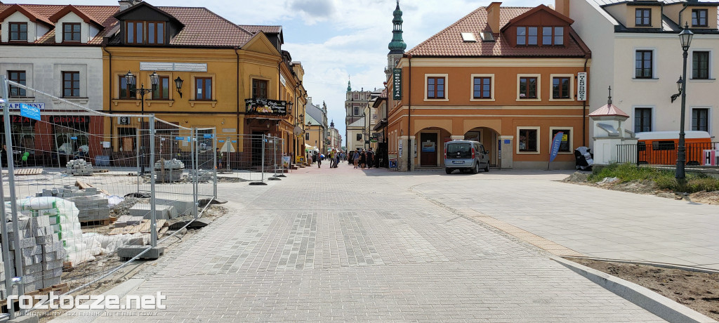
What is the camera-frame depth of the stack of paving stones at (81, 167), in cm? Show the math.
Opposite edges: (66, 167), (92, 167)
Actual size parallel to the image plane: about 34.8 cm
Size in pixels = 92 - 66 = 26 px
Focal length: about 470 px
Depth = focal length * actual size / size in pixels = 470 * 34.8 / 26 = 629.1 cm
